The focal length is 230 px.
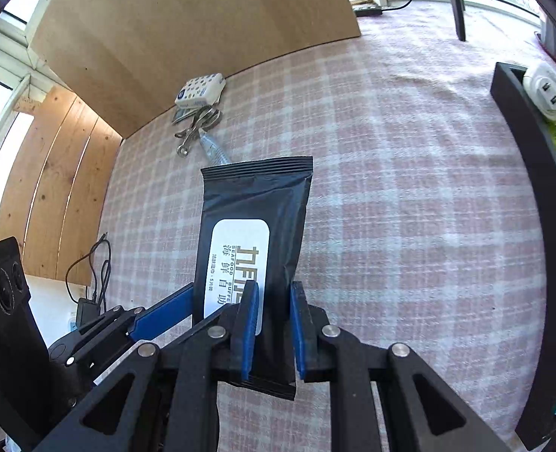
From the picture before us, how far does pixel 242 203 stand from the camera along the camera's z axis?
0.128 meters

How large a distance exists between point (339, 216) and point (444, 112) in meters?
0.152

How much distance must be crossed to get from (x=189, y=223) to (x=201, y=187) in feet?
0.151

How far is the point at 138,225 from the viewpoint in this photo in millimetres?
312

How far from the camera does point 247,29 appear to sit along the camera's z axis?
23.5 cm

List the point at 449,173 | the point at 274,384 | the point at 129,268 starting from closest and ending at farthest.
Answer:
the point at 274,384, the point at 449,173, the point at 129,268

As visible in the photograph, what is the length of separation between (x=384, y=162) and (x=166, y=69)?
1.200 ft

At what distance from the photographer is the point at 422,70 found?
0.177 meters

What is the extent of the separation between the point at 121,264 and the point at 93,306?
11.6 centimetres

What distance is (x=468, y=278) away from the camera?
125mm

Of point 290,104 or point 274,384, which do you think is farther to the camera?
point 290,104

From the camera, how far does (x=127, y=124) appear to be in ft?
1.312

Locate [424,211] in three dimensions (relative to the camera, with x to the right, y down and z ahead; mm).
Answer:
(114, -11, 154)

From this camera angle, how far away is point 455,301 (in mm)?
126

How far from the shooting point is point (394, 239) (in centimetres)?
16.0

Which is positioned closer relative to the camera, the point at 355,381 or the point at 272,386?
the point at 355,381

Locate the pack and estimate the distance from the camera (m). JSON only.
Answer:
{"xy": [256, 209], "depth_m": 0.124}

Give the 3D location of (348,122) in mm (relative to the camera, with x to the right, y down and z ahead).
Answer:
(69, -100, 202)
